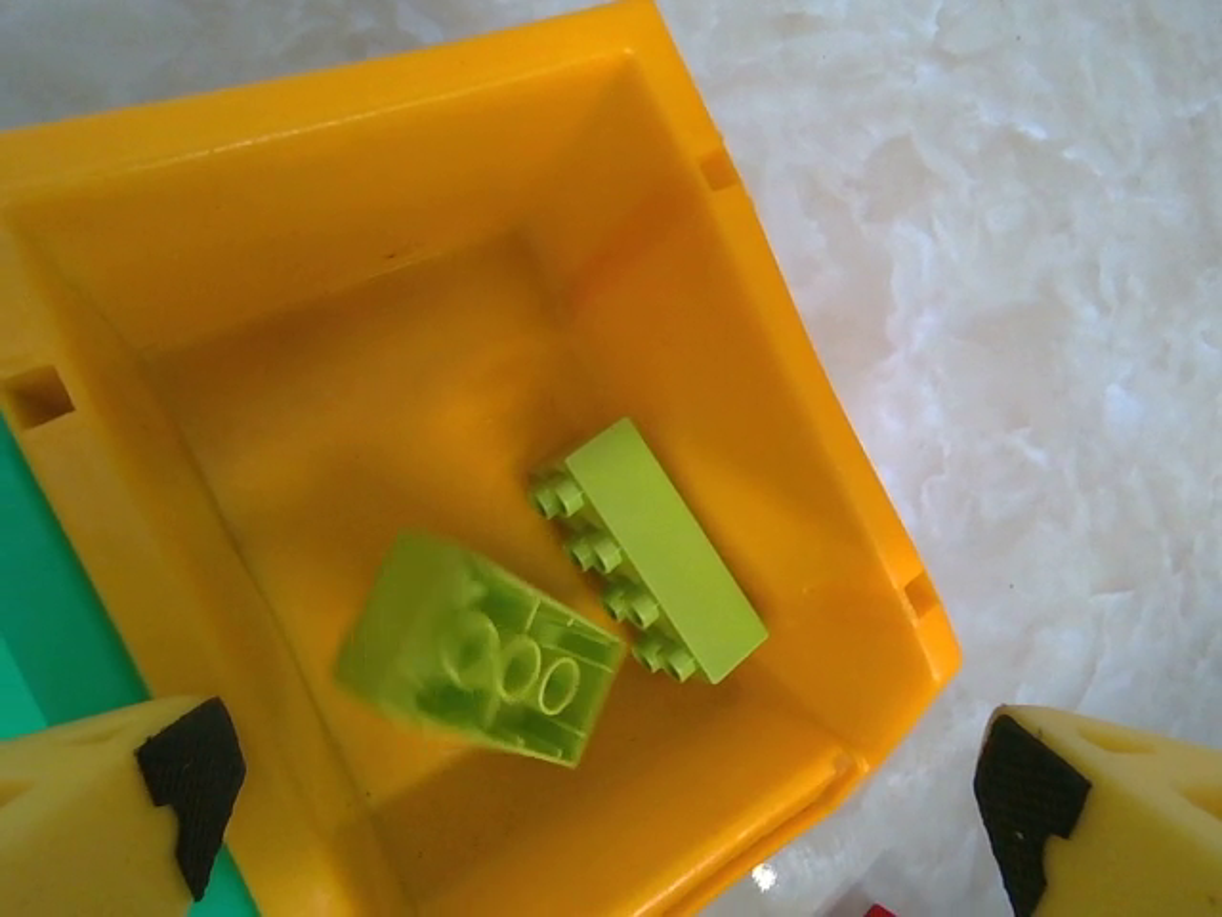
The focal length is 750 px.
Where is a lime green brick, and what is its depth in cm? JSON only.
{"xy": [461, 648], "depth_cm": 14.6}
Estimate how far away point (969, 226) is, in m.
0.262
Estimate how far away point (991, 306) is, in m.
0.262
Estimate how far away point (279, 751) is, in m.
0.105
